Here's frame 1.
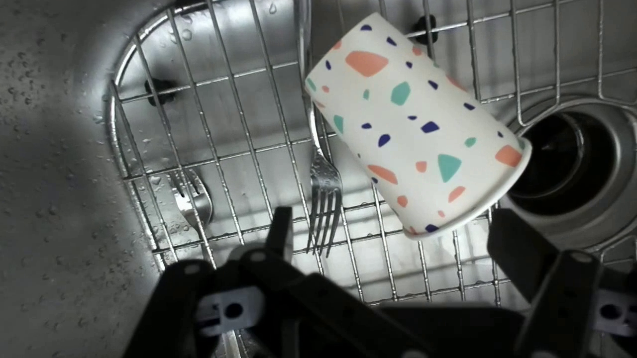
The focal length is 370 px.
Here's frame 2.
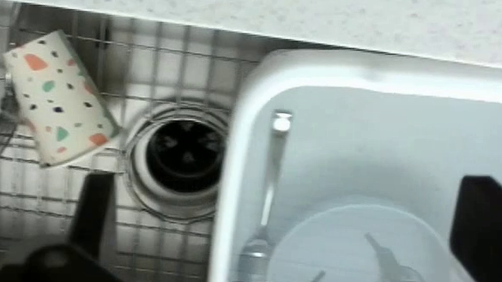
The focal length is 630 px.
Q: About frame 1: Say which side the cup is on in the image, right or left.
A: right
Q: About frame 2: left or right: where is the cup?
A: left
